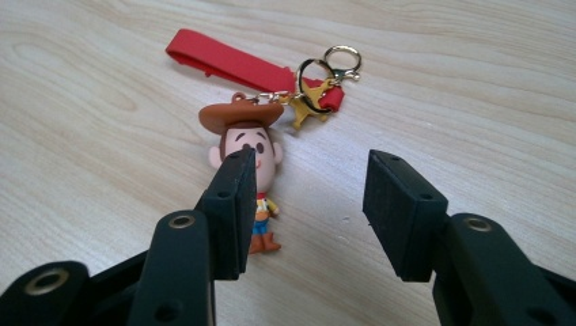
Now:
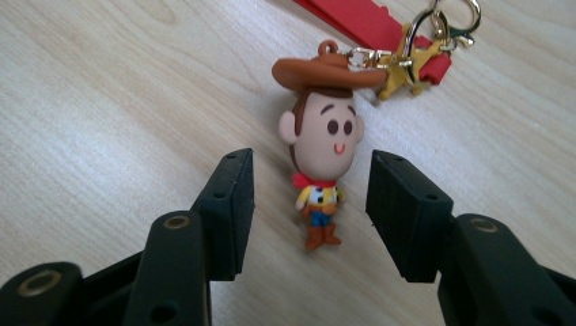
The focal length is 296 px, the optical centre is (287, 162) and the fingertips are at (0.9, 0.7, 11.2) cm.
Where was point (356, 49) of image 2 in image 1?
[260, 94]
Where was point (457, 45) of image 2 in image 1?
[343, 79]
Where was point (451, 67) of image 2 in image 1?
[347, 96]
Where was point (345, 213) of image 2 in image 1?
[280, 222]
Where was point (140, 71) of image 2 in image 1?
[111, 146]
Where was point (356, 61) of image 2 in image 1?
[262, 103]
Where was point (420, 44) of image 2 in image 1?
[316, 84]
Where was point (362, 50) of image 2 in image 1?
[264, 95]
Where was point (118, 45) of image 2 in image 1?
[95, 132]
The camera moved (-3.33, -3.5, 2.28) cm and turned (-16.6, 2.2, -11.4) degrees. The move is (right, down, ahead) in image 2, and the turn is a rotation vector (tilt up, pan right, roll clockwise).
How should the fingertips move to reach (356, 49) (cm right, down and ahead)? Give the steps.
Same point in image 1: (260, 94)
Lens distortion: small
With the camera's turn undone = (260, 94) rotated by (16.6, -2.2, 11.4) degrees = (270, -12)
Disparity in x = 270 - 356 = -86 px
Pixels from centre = 270 - 287 = -17 px
Depth = (focal length * move right - pixels from centre * move ahead) / disparity = (296 * (-3.33) - (-17) * 2.28) / (-86) = (-985.68 - (-38.76)) / (-86) = -946.92 / (-86) = 11.0 cm
Right of the camera = (x - centre x) * depth / focal length = (356 - 287) * 11.0 / 296 = 2.6 cm
Down from the camera = (y - centre y) * depth / focal length = (49 - 162) * 11.0 / 296 = -4.2 cm
Offset = (right, down, depth) - fingertips = (2.6, -4.2, 11.0) - (0.9, 0.7, 11.2) = (1.7, -4.9, -0.2) cm
Is that point where the fingertips would close? no
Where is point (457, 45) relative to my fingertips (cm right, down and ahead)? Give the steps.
Same point in image 1: (343, 79)
Lens distortion: small
With the camera's turn undone = (343, 79) rotated by (16.6, -2.2, 11.4) degrees = (364, -9)
Disparity in x = 364 - 457 = -93 px
Pixels from centre = 364 - 287 = 77 px
Depth = (focal length * move right - pixels from centre * move ahead) / disparity = (296 * (-3.33) - 77 * 2.28) / (-93) = (-985.68 - 175.56) / (-93) = -1161.24 / (-93) = 12.5 cm
Right of the camera = (x - centre x) * depth / focal length = (457 - 287) * 12.5 / 296 = 7.2 cm
Down from the camera = (y - centre y) * depth / focal length = (45 - 162) * 12.5 / 296 = -4.9 cm
Offset = (right, down, depth) - fingertips = (7.2, -4.9, 12.5) - (0.9, 0.7, 11.2) = (6.3, -5.6, 1.3) cm
Is that point where the fingertips would close? no
